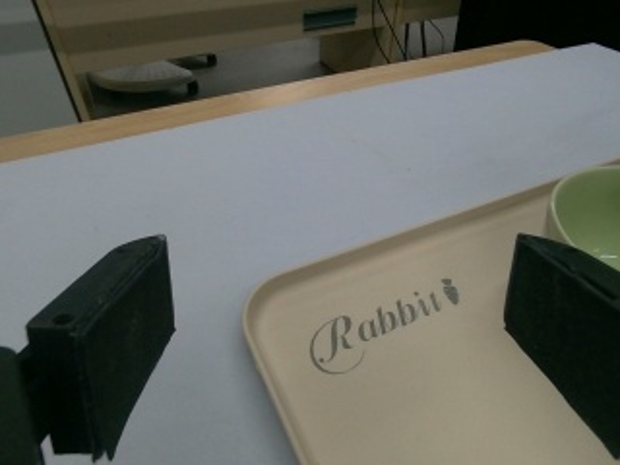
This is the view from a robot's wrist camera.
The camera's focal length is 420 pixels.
Prompt: How far off is the surface at [39, 268] from whoever took this picture? Report lengths in cm. Roughly is fine.
Response: 27 cm

Prompt: Tell me the distance from the camera to the surface at [37, 18]. Report lengths in cm. Roughly is fine.
Response: 107 cm

Prompt: What's the spatial distance between the surface at [37, 18] and the surface at [97, 132]? Report lengths in cm. Roughly is fine.
Response: 92 cm

Prompt: Which is farther away in this picture, the surface at [103, 202] or the surface at [415, 132]?
Response: the surface at [415, 132]

Prompt: Depth reading at the surface at [97, 132]? Report lengths in cm. Roughly is fine.
Response: 44 cm

Prompt: Taking the surface at [328, 194] as the closer one, how much farther is the surface at [580, 95]? Report lengths in cm. Roughly is fine.
Response: 14 cm

Prompt: How much distance lies between the surface at [415, 132] and the surface at [580, 95], point to point? Report lengths in cm. Roughly is fine.
Response: 21 cm

